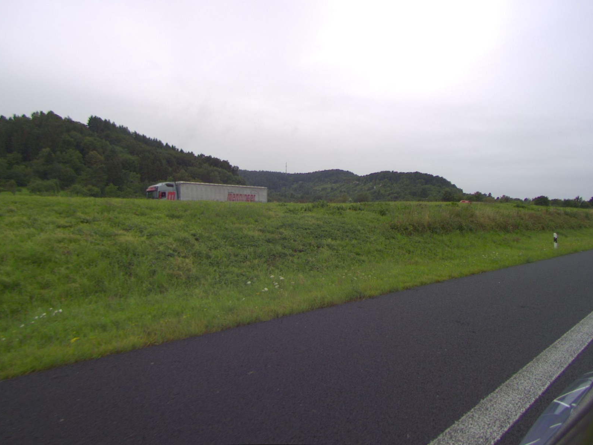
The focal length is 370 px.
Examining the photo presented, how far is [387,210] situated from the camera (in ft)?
71.9

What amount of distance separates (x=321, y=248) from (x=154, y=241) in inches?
224

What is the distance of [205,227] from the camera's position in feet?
40.0

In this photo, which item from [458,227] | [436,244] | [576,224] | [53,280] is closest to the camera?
[53,280]

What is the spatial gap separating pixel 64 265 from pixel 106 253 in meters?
1.17

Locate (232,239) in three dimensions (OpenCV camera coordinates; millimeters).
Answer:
(-2047, 500, 11523)

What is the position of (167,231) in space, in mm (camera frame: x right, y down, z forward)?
(-3892, 278, 10844)

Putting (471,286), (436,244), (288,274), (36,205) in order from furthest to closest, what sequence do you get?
1. (436,244)
2. (36,205)
3. (288,274)
4. (471,286)

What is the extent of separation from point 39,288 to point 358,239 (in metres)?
10.9

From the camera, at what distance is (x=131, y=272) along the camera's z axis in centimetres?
792

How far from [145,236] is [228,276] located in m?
3.05

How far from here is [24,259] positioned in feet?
23.6

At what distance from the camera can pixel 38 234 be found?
8.80 metres

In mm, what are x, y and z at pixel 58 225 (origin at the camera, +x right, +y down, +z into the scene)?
(-6691, 83, 9898)

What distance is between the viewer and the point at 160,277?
779 centimetres

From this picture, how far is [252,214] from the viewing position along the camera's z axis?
15.7m

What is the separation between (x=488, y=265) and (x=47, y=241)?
1273 centimetres

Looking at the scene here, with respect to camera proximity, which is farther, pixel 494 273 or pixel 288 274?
pixel 494 273

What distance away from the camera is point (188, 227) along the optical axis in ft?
38.8

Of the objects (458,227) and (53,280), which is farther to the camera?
(458,227)

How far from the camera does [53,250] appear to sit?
307 inches

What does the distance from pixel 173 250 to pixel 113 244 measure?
1.48 m

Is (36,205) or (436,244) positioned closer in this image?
(36,205)
